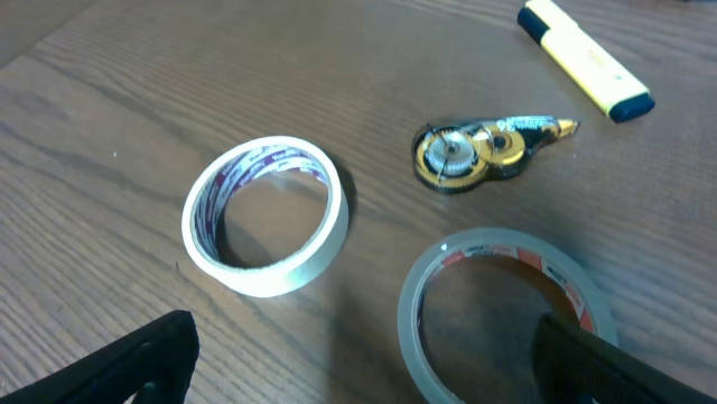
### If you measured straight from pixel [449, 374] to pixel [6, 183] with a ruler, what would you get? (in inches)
13.3 in

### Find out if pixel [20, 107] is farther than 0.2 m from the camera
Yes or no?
Yes

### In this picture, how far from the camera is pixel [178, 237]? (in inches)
8.8 in

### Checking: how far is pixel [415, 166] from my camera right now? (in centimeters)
22.0 cm

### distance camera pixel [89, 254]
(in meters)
0.227 m

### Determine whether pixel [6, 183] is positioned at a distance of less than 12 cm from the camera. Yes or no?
No

